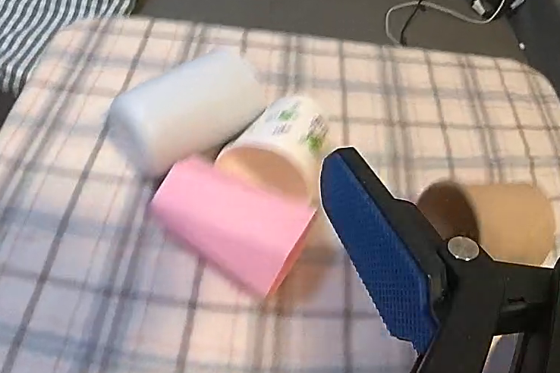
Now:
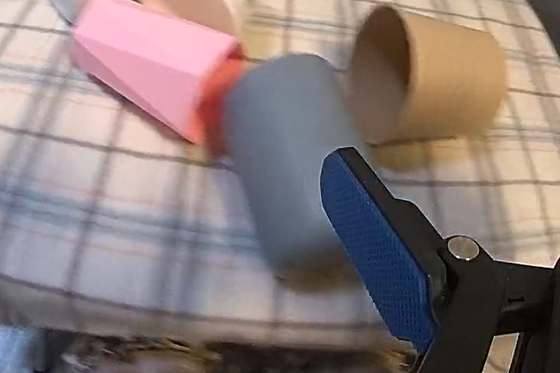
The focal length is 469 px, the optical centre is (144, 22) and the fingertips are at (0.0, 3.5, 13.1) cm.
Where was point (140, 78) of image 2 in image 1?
[224, 247]
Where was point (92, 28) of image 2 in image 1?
[175, 199]
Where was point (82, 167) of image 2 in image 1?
[168, 323]
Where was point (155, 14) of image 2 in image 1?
[234, 183]
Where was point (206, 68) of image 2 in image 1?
[290, 246]
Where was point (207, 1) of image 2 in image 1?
[284, 171]
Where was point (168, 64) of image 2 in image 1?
[254, 242]
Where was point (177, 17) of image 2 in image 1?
[254, 182]
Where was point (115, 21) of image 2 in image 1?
[197, 193]
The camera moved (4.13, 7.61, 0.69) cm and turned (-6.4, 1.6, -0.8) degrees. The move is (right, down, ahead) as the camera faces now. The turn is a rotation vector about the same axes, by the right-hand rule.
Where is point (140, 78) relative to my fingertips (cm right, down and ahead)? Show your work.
Same point in image 1: (224, 247)
Lens distortion: too large to triangulate
Estimated depth ~ 26.2 cm
Right of the camera = (x - centre x) * depth / focal length = (140 - 144) * 26.2 / 469 = -0.2 cm
Down from the camera = (y - centre y) * depth / focal length = (78 - 22) * 26.2 / 469 = 3.1 cm
Offset = (right, down, depth) - fingertips = (-0.2, 3.1, 26.2) - (0.0, 3.5, 13.1) = (-0.2, -0.4, 13.1) cm
Would closing now pinch that exact spot? no
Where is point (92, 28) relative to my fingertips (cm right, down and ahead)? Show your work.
Same point in image 1: (175, 199)
Lens distortion: too large to triangulate
Estimated depth ~ 28.7 cm
Right of the camera = (x - centre x) * depth / focal length = (92 - 144) * 28.7 / 469 = -3.2 cm
Down from the camera = (y - centre y) * depth / focal length = (28 - 22) * 28.7 / 469 = 0.4 cm
Offset = (right, down, depth) - fingertips = (-3.2, 0.4, 28.7) - (0.0, 3.5, 13.1) = (-3.2, -3.1, 15.6) cm
Would closing now pinch that exact spot? no
